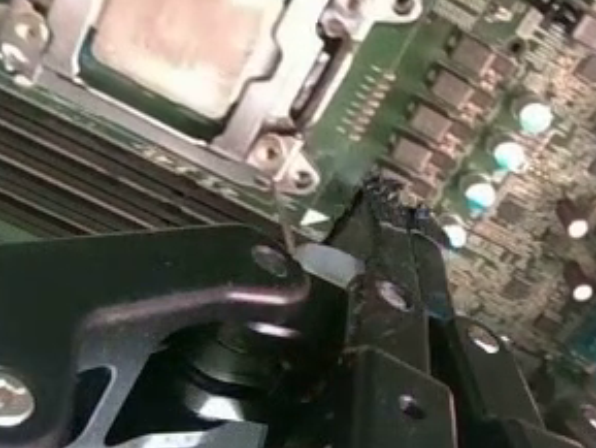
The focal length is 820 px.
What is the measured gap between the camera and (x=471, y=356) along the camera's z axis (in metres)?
0.11

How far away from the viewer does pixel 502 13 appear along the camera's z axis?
0.21 meters

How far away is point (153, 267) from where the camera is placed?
0.10 metres

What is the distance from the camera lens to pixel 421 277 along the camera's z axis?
13.5 cm

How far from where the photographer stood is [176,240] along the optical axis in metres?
0.10

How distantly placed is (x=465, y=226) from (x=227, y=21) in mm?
89

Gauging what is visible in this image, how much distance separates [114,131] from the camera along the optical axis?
23.4cm

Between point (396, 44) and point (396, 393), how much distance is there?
0.475 feet

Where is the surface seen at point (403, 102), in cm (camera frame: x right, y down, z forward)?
(2.9, -3.3, 22.5)

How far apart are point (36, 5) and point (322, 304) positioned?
138mm

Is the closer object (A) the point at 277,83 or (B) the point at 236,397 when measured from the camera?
(B) the point at 236,397

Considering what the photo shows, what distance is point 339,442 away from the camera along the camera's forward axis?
3.30 inches

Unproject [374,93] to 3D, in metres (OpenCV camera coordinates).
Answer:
(0.021, -0.035, 0.225)

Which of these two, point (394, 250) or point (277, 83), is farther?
point (277, 83)

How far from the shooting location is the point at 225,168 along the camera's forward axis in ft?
0.77

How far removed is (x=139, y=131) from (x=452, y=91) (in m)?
0.09

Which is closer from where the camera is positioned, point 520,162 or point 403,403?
point 403,403

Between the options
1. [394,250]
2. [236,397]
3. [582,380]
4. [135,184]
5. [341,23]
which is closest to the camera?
[236,397]

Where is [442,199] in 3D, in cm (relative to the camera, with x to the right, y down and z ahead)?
(4.2, -0.7, 23.8)

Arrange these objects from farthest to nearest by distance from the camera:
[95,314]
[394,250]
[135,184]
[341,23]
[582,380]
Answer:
[582,380] > [135,184] > [341,23] > [394,250] > [95,314]

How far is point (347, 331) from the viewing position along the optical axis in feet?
0.35

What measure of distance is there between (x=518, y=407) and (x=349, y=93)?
0.13 meters

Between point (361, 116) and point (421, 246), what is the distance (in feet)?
0.29
